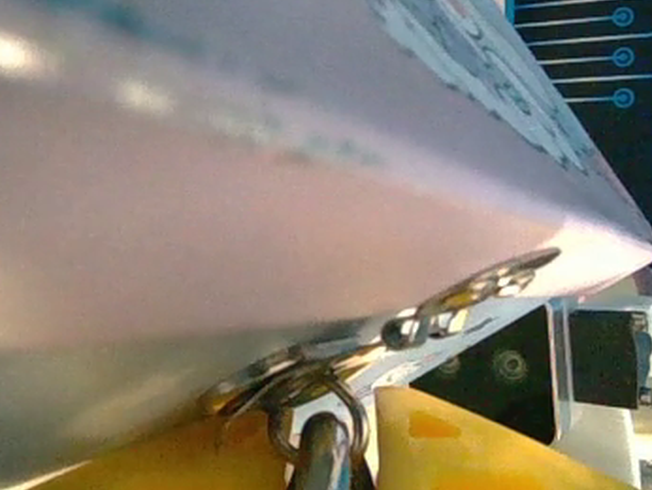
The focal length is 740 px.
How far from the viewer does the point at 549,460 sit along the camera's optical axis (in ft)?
0.24

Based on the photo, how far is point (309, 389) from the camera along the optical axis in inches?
3.33

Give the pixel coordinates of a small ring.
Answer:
[283, 389]

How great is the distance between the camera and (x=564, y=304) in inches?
7.43

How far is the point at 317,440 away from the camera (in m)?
0.07

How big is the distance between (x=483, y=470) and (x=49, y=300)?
45 millimetres

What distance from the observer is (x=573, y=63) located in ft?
2.19

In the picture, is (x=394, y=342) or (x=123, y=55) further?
(x=394, y=342)

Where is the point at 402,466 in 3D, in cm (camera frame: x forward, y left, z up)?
(7.3, -0.7, -2.1)

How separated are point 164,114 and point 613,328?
17.0 cm

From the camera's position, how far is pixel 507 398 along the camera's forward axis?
0.19m

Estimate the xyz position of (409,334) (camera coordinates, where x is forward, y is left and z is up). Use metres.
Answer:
(0.085, -0.009, -0.010)

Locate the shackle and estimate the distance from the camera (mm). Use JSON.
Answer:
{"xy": [319, 468], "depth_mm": 66}

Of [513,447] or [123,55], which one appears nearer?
[123,55]

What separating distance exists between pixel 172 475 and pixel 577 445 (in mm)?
145

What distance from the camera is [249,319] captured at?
0.212ft

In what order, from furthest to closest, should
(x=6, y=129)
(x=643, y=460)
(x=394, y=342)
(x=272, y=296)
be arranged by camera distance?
(x=643, y=460) → (x=394, y=342) → (x=272, y=296) → (x=6, y=129)

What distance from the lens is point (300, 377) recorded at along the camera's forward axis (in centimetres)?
8.4

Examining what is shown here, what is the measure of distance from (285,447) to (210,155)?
0.04m
